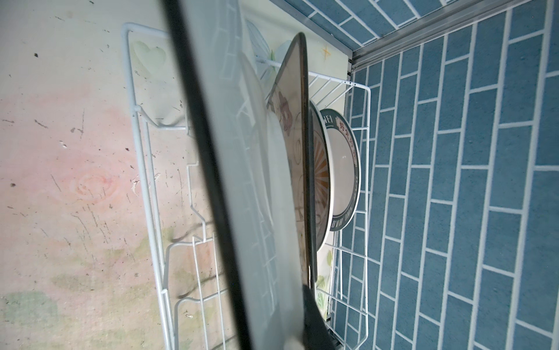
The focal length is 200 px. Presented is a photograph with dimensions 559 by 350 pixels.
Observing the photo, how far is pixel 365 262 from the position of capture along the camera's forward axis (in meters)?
0.50

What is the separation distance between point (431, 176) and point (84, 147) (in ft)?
1.79

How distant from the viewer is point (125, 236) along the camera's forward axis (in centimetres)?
24.5

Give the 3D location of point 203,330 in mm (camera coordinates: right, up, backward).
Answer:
(-129, -219, -314)

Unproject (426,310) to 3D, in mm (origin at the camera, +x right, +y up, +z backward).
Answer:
(283, -236, -391)

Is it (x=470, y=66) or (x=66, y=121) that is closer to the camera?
(x=66, y=121)

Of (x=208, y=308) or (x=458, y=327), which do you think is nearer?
(x=208, y=308)

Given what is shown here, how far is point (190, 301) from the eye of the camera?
295 millimetres

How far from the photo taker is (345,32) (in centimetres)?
44.3

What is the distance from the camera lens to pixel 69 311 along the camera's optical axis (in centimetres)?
22.0

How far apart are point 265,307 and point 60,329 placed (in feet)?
1.02

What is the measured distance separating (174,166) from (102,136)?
3.10 inches

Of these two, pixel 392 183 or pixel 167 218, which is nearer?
pixel 167 218

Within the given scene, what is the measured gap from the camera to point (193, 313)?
301 mm

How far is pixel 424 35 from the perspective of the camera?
402mm

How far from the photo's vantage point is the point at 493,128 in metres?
0.33

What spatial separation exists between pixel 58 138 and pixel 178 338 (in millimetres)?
281
